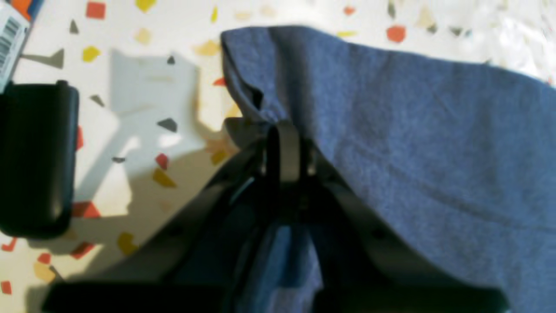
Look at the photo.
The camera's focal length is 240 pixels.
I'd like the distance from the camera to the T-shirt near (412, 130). 15.1 cm
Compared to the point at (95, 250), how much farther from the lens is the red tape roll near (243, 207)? no red tape roll in this image
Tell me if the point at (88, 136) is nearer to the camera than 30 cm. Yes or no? yes
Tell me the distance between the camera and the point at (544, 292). 15.1 cm
